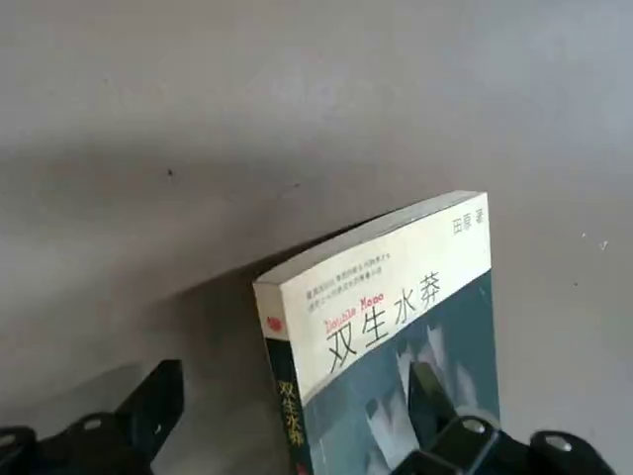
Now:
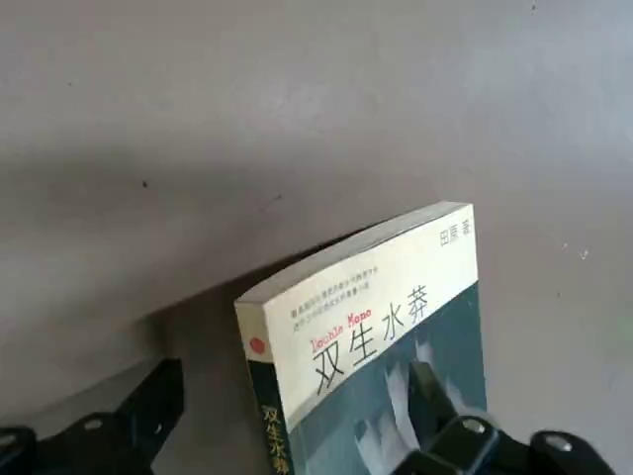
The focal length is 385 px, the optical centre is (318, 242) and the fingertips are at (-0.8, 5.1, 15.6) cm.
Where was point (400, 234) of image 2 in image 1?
[412, 221]
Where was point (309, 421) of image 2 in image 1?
[322, 397]
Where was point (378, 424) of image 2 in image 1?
[388, 403]
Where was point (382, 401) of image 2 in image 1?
[393, 381]
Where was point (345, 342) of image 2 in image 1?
[358, 324]
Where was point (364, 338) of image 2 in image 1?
[376, 321]
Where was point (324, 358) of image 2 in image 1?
[338, 339]
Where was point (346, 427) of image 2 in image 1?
[358, 404]
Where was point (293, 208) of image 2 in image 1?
[309, 196]
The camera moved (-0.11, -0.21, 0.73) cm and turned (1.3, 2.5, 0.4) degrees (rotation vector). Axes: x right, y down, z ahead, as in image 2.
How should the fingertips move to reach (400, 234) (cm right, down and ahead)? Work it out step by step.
Same point in image 1: (412, 221)
Lens distortion: small
Corrected for the turn = (412, 221) rotated by (-1.3, -2.5, -0.4) degrees = (394, 229)
Shift in x = 394 - 400 = -6 px, too small to triangulate
Depth ≈ 18.4 cm
Right of the camera = (x - centre x) × depth / focal length = (400 - 318) × 18.4 / 385 = 3.9 cm
Down from the camera = (y - centre y) × depth / focal length = (234 - 242) × 18.4 / 385 = -0.4 cm
Offset = (right, down, depth) - fingertips = (3.9, -0.4, 18.4) - (-0.8, 5.1, 15.6) = (4.7, -5.5, 2.8) cm
Is that point where the fingertips would close? no
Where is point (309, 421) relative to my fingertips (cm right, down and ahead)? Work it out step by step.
Same point in image 1: (322, 397)
Lens distortion: small
Corrected for the turn = (322, 397) rotated by (-1.3, -2.5, -0.4) degrees = (306, 407)
Shift in y = 407 - 421 = -14 px
Pixels from centre = 407 - 242 = 165 px
Depth = (focal length × move down - pixels from centre × move ahead) / shift = (385 × (-0.21) - 165 × 0.73) / (-14) = (-80.85 - 120.45) / (-14) = -201.3 / (-14) = 14.4 cm
Right of the camera = (x - centre x) × depth / focal length = (309 - 318) × 14.4 / 385 = -0.3 cm
Down from the camera = (y - centre y) × depth / focal length = (421 - 242) × 14.4 / 385 = 6.7 cm
Offset = (right, down, depth) - fingertips = (-0.3, 6.7, 14.4) - (-0.8, 5.1, 15.6) = (0.5, 1.6, -1.2) cm
Is that point where the fingertips would close? maybe
